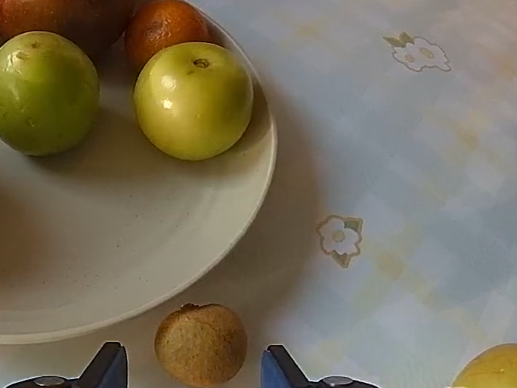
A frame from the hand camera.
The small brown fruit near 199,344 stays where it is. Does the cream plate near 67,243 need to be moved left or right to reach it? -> right
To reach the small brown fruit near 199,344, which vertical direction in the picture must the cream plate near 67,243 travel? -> down
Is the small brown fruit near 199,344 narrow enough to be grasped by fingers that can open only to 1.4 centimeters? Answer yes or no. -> No
